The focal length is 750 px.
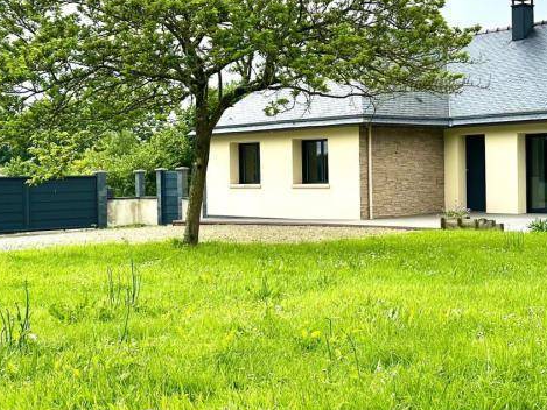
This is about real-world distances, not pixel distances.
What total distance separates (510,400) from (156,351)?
222cm

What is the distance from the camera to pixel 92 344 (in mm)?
4888

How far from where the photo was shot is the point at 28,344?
4.76 metres

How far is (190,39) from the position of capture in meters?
11.8

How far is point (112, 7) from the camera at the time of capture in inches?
440

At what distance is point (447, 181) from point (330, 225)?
5608mm

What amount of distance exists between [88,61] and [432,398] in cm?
942

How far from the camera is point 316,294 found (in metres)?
6.75

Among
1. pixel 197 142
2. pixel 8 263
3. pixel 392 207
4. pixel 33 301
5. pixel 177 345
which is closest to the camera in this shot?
pixel 177 345

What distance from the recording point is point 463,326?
4.96 m

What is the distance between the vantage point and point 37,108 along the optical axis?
1128 centimetres

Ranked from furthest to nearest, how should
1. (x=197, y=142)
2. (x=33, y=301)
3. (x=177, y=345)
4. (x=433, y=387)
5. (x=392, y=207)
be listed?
(x=392, y=207)
(x=197, y=142)
(x=33, y=301)
(x=177, y=345)
(x=433, y=387)

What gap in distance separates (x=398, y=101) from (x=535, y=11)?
6.57 metres

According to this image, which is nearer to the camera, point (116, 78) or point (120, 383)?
point (120, 383)

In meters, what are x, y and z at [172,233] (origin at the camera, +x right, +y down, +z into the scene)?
(-2.56, 0.71, 19.10)

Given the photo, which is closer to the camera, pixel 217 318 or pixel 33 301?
pixel 217 318

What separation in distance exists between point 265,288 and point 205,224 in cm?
1606

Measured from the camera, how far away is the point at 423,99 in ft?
75.1

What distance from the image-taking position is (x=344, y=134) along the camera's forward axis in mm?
22376

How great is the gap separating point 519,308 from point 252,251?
683 cm

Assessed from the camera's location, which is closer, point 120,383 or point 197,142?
point 120,383

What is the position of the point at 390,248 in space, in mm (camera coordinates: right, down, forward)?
(1856, 687, 11771)

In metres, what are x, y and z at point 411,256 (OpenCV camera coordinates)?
(1.90, 0.71, 10.24)
